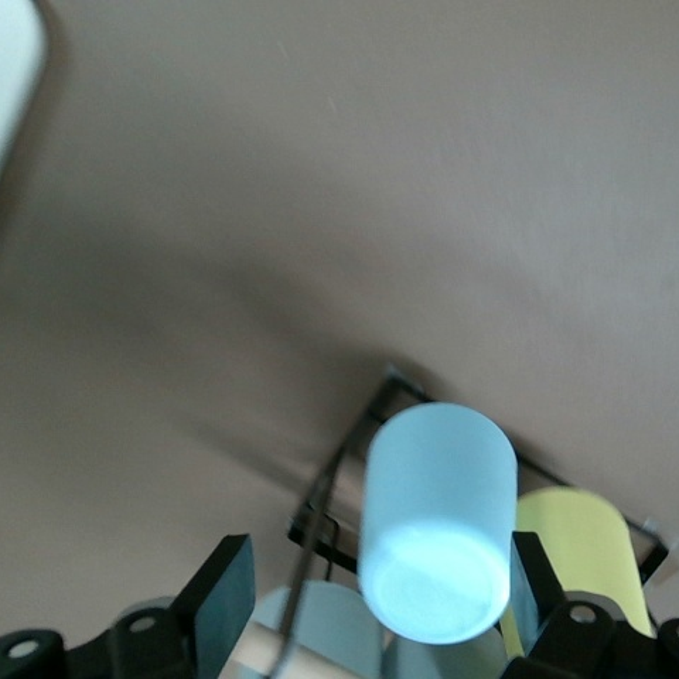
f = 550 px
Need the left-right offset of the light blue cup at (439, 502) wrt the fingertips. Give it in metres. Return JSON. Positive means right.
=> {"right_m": 0.019}
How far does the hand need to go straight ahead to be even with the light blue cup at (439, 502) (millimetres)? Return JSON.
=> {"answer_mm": 49}
